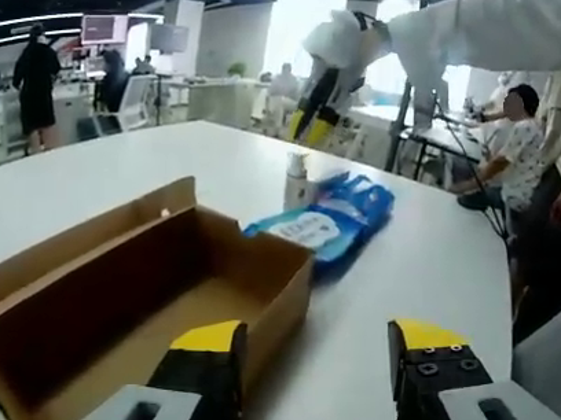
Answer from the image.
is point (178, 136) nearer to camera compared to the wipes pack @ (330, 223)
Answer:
no
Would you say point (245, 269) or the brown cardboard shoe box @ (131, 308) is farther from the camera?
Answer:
point (245, 269)
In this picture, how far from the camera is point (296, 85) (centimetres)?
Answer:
407.6
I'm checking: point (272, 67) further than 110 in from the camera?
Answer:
yes
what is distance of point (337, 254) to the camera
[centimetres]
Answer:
35.9
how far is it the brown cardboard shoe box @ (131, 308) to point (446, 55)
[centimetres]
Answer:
51.1
